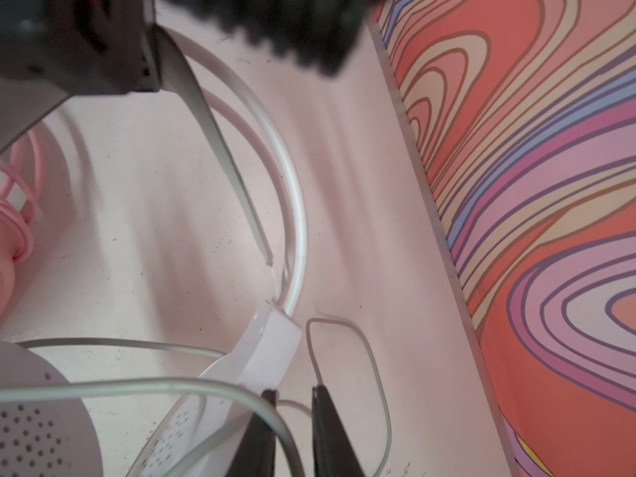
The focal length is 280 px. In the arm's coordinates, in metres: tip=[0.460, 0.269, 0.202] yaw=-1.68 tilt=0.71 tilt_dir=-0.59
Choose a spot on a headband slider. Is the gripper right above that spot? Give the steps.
Headband slider: at (270, 341)
Going straight down, the gripper lands at: (262, 373)
Error right in the picture ≈ 0.004 m
Error up in the picture ≈ 0.013 m
Picture right, in the arm's axes = (cos(yaw), sin(yaw)) = (cos(-1.68), sin(-1.68)) = (-0.109, -0.994)
Picture up, in the arm's axes = (-sin(yaw), cos(yaw)) = (0.994, -0.109)
Move = error right * picture right + error up * picture up = 0.004 * (-0.109, -0.994) + 0.013 * (0.994, -0.109) = (0.012, -0.005) m
New position = tip + move = (0.460, 0.269) + (0.012, -0.005) = (0.472, 0.264) m
Length of the move = sqrt(0.012^2 + (-0.005)^2) = 0.013 m
Lined up (within 0.02 m)? 0.013 < 0.02, so yes
